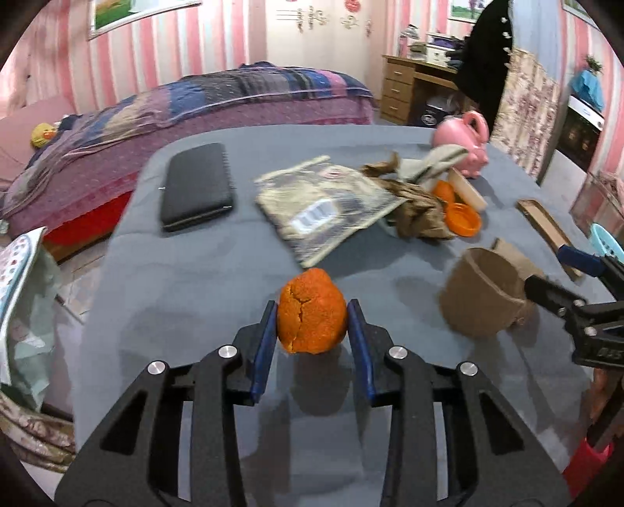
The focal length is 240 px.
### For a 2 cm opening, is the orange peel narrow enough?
No

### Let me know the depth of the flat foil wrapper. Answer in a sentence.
The camera is 18.3 cm from the flat foil wrapper.

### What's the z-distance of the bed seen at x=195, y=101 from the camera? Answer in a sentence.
The bed sits about 76.9 cm away.

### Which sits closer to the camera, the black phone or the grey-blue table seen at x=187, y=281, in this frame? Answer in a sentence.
Pretty sure it's the grey-blue table.

